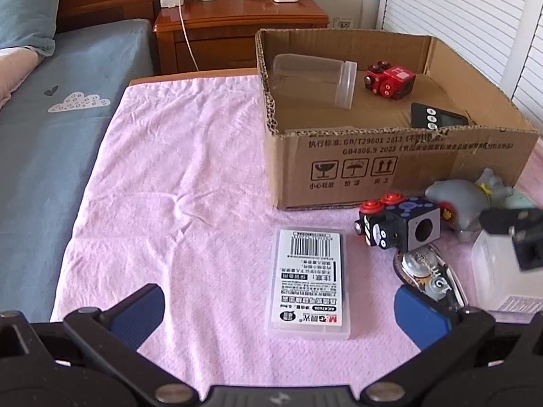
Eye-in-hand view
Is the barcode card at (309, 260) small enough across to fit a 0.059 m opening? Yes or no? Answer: Yes.
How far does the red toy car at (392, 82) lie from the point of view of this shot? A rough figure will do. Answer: 0.40 m.
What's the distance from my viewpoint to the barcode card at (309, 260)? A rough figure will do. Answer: 0.25 m.
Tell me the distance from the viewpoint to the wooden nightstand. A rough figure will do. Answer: 0.87 m.
